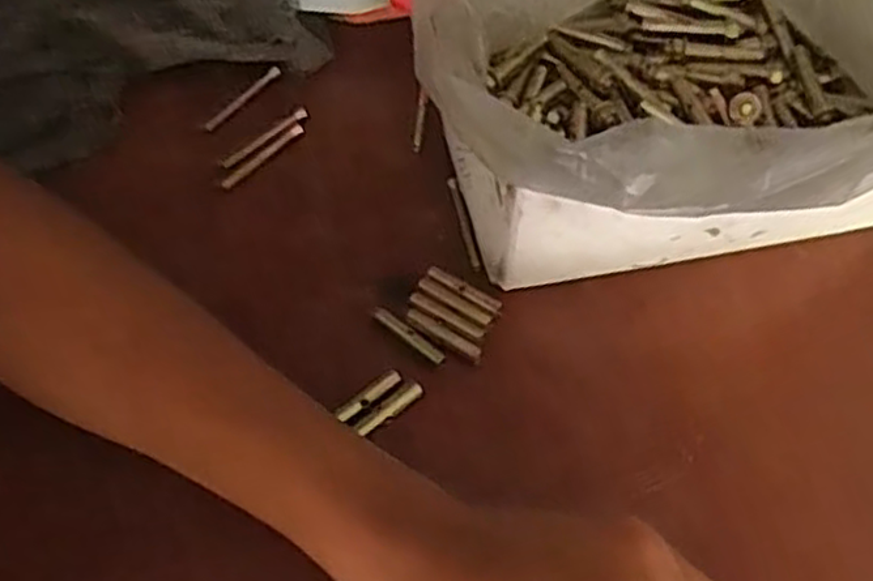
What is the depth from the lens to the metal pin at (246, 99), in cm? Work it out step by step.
Edge pixels: (204, 131), (280, 68)
Actual size across the line of sight: about 4.8 cm
Size in the image = sqrt((280 - 204)^2 + (131 - 68)^2) = 99 px
Focal length: about 860 px
Depth = focal length * actual size / size in the image = 860 * 4.8 / 99 = 41.7 cm
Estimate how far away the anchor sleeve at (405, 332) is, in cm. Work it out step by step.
Edge pixels: (375, 309), (443, 363)
Actual size across the line of sight: about 3.7 cm
Size in the image = sqrt((443 - 375)^2 + (363 - 309)^2) = 87 px
Depth = focal length * actual size / size in the image = 860 * 3.7 / 87 = 36.6 cm
